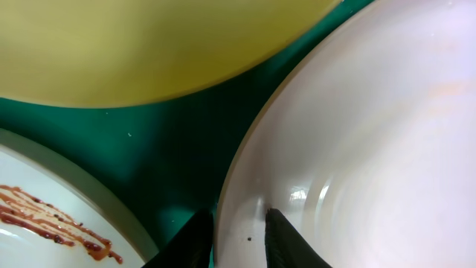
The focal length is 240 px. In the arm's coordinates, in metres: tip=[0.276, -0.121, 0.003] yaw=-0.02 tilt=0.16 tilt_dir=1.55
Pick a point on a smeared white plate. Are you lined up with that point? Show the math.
Smeared white plate: pixel (355, 156)
Where the gripper would land: (236, 219)
Error right in the image ≈ 0.046 m
Error up in the image ≈ 0.025 m
Image right, in the arm's axes = (cos(yaw), sin(yaw)) = (cos(-0.02), sin(-0.02)) = (1.000, -0.020)
Image up, in the arm's axes = (-sin(yaw), cos(yaw)) = (0.020, 1.000)
Move = error right × image right + error up × image up = 0.046 × (1.000, -0.020) + 0.025 × (0.020, 1.000) = (0.046, 0.024) m
Target = tip + move = (0.276, -0.121) + (0.046, 0.024) = (0.322, -0.097) m
Distance to move = √(0.046² + 0.024²) = 0.052 m
Lined up (within 0.02 m)? 0.052 ≥ 0.02, so no
